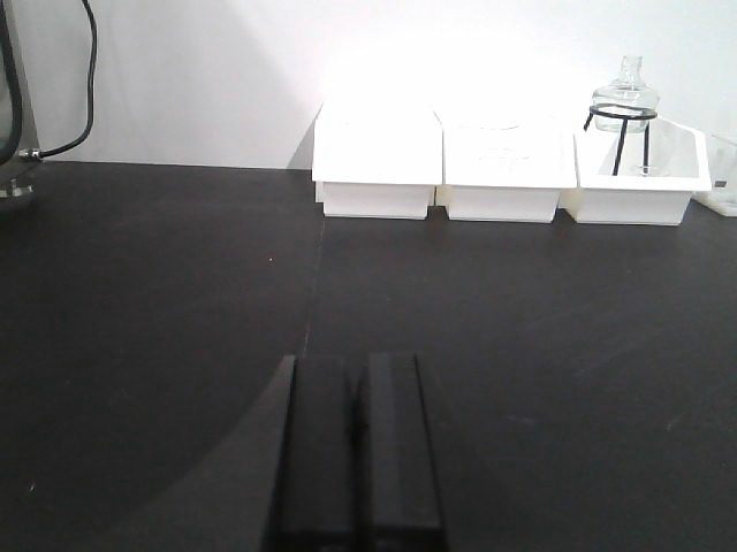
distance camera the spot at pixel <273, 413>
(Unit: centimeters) Maybe 9 centimeters.
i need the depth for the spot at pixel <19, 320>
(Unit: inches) Approximately 18 inches.
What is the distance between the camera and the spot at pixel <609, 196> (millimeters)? Looks like 685 millimeters.
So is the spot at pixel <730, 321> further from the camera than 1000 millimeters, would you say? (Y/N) N
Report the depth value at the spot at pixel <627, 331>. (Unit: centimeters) Around 48 centimeters.
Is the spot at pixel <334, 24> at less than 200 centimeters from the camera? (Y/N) Y
